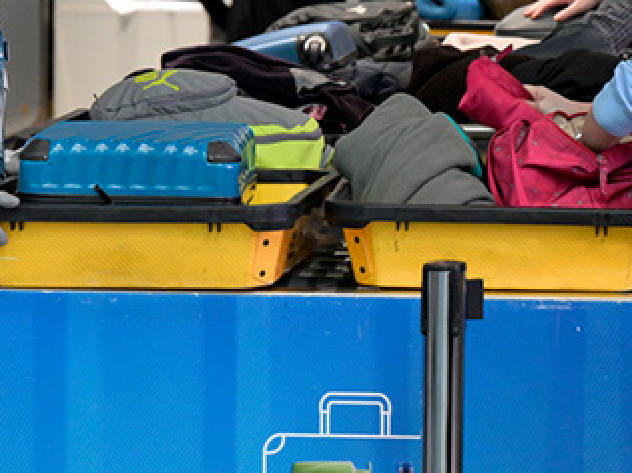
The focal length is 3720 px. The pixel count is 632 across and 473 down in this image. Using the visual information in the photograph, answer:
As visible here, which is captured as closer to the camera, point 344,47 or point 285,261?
point 285,261

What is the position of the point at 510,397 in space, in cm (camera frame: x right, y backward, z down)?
(28, -528, 23)

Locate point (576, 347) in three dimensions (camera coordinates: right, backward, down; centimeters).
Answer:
(37, -525, 16)

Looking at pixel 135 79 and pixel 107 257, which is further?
pixel 135 79

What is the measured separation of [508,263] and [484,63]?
111 centimetres

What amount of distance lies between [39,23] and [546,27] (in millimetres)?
7731

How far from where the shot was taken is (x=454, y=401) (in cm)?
471

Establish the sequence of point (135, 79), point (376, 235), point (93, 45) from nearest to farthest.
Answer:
point (376, 235)
point (135, 79)
point (93, 45)

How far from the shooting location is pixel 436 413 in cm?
474

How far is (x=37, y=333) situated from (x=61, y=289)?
7 centimetres

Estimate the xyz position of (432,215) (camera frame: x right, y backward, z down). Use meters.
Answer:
(0.16, -5.18, -0.03)

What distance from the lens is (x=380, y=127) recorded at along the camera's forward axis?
567cm

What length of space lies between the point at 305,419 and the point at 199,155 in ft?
1.37

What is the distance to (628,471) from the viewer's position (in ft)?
17.4

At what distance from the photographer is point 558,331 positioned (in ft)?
17.2

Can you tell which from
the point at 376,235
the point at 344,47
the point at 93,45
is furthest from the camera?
the point at 93,45

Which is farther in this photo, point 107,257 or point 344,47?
point 344,47

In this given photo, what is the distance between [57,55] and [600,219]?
40.4 ft

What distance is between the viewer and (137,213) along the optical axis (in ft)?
16.8

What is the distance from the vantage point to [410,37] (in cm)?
820

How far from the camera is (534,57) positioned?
24.2 ft

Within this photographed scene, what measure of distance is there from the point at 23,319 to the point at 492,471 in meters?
0.70

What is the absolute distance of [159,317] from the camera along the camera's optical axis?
17.2 feet
